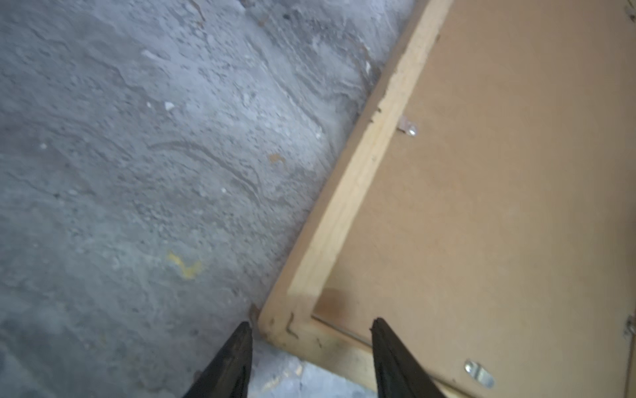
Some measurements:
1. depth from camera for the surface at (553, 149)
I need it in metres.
I'd say 0.167 metres.
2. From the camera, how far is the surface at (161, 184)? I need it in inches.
3.9 inches from the camera.
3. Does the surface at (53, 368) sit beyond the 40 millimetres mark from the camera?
yes
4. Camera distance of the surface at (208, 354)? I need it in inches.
It's 3.9 inches away.
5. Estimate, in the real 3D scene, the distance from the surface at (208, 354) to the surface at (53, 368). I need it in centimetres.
Around 5.4 centimetres, point to point.
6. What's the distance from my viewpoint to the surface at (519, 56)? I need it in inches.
Estimated at 6.5 inches.
